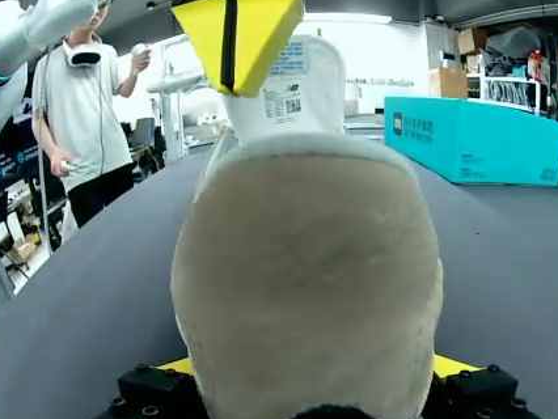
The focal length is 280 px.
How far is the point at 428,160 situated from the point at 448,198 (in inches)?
6.21

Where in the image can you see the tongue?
(308, 80)

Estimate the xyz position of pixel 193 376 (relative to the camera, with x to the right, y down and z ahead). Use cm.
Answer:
(-3.2, 5.5, 7.8)

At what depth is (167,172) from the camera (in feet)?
2.42

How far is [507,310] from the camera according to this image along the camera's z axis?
0.13 metres

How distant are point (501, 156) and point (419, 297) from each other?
45.9 cm

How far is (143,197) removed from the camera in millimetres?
528

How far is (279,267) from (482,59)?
4.35 m

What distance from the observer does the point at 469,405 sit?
0.05m

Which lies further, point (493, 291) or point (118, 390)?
point (493, 291)

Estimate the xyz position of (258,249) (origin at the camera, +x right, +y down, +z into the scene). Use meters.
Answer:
(-0.004, 0.008, 0.054)

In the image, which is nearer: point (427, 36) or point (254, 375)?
point (254, 375)

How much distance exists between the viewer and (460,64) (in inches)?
144.90

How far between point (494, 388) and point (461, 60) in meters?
5.47

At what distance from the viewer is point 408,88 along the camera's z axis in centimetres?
360.2

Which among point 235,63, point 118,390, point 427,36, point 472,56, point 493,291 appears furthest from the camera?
point 427,36

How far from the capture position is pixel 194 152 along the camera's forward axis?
1237 mm

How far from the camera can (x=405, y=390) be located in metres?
0.05
